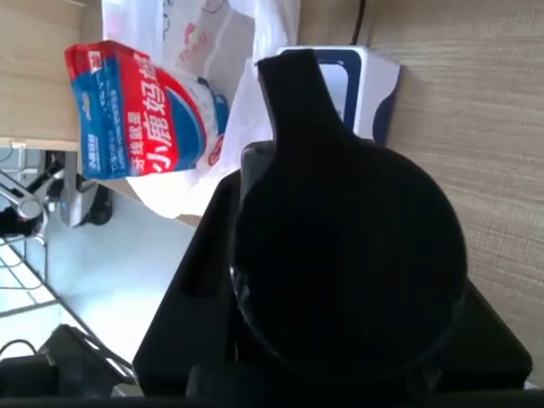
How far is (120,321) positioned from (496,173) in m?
2.28

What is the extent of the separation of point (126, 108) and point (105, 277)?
214.7cm

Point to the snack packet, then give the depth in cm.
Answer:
(150, 122), 40.6 cm

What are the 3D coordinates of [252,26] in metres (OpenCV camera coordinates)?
(-0.023, -0.205, 0.426)

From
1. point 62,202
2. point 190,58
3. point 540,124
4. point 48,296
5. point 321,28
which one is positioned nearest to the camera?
point 540,124

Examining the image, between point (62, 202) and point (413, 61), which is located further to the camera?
point (62, 202)

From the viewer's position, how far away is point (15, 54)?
663 mm

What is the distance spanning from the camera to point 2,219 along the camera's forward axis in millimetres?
2780

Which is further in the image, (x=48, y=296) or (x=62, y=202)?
(x=48, y=296)

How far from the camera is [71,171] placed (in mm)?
2019

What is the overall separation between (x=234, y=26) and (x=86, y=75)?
18.2 centimetres

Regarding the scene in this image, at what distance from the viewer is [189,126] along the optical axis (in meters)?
0.44

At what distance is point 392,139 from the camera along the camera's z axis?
33.6cm

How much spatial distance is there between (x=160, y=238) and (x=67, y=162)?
0.72 meters

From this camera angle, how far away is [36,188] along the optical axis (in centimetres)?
208.1

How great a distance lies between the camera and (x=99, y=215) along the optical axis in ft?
6.94

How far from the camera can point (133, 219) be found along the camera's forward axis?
2.06 meters

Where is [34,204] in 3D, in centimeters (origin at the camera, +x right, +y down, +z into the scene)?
(-128.2, 0.3, 198.2)
